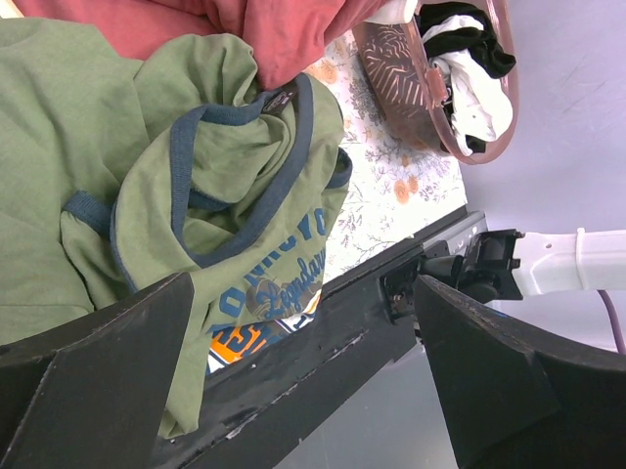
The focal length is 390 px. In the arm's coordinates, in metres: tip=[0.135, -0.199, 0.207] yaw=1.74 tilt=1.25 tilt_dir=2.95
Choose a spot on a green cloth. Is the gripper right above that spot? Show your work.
Green cloth: pixel (94, 192)
Going straight down, the gripper lands at: (116, 300)
Gap right in the image ~ -0.031 m
Gap up in the image ~ 0.067 m
Image right, in the arm's axes = (cos(yaw), sin(yaw)) = (cos(1.74), sin(1.74)) = (-0.168, 0.986)
Image up, in the arm's axes = (-sin(yaw), cos(yaw)) = (-0.986, -0.168)
Move = gap right * image right + gap up * image up = -0.031 * (-0.168, 0.986) + 0.067 * (-0.986, -0.168) = (-0.061, -0.042) m
New position = tip + move = (0.135, -0.199) + (-0.061, -0.042) = (0.074, -0.241) m
Length of the move = sqrt((-0.061)**2 + (-0.042)**2) = 0.074 m
Lined up (within 0.02 m)? 0.074 >= 0.02, so no
